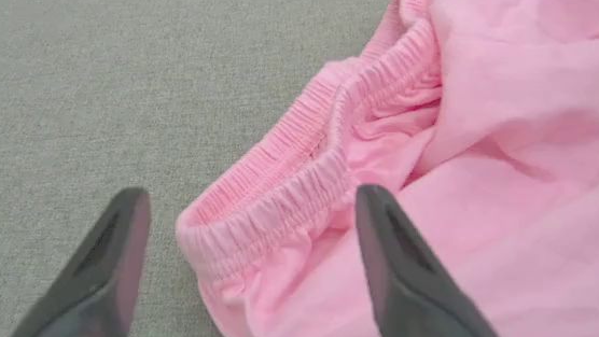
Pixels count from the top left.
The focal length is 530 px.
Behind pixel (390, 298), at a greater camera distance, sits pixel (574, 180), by 0.116 m.
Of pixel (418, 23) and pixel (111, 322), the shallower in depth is pixel (111, 322).
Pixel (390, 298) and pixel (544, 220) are 0.111 m apart.
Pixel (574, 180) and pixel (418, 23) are 0.084 m apart.
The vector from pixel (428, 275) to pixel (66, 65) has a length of 0.279 m.
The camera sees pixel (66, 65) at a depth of 0.299 m.
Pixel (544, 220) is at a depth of 0.178 m.
